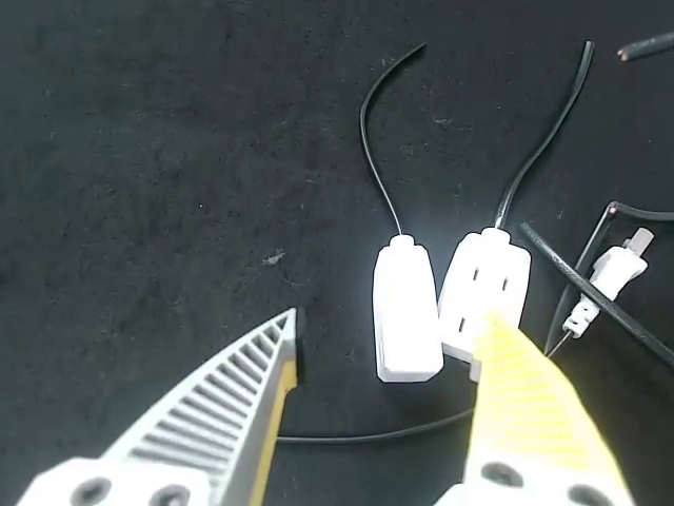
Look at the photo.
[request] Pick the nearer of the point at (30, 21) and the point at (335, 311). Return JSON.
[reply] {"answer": "point at (335, 311)"}
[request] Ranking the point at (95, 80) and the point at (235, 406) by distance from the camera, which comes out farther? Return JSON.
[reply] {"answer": "point at (95, 80)"}
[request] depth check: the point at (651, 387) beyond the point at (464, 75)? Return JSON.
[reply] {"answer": false}
